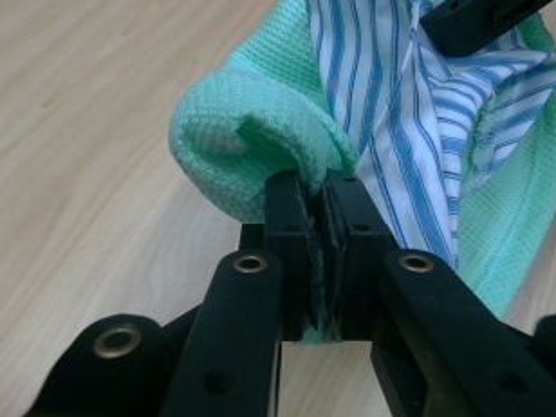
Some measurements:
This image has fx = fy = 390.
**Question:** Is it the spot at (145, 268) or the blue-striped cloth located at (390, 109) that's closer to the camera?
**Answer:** It looks like the blue-striped cloth located at (390, 109) is nearer.

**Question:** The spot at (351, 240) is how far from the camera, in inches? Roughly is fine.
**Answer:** 3in, roughly.

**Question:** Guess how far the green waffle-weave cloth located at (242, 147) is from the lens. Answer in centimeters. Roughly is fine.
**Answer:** 11cm.

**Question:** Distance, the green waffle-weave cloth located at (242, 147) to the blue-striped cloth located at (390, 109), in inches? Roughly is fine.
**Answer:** Around 2in.

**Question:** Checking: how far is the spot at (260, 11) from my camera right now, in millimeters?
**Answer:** The camera is 283mm from the spot at (260, 11).

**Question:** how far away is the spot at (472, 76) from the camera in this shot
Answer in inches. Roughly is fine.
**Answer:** It's roughly 5in from the lens.

